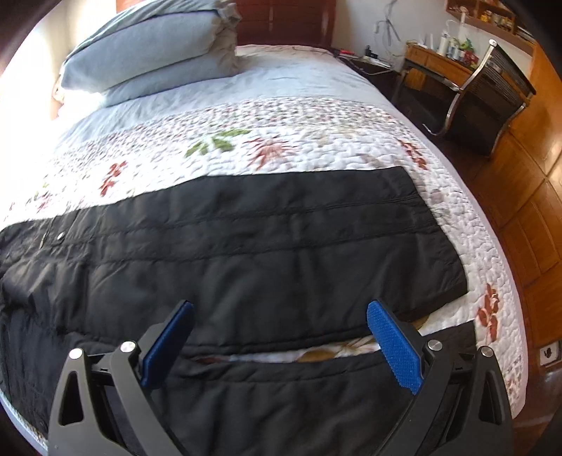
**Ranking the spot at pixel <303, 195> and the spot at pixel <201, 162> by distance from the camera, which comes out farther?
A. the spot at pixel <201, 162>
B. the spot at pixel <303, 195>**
A

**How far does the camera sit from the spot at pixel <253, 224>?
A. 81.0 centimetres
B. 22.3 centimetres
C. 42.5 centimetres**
B

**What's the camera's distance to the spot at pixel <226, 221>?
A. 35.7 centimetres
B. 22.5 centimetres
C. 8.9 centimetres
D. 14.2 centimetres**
B

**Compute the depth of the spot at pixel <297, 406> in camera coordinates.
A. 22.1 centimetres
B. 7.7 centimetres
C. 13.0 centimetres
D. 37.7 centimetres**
C

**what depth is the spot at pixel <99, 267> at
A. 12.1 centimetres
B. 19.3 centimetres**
B

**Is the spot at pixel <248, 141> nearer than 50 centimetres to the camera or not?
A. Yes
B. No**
A

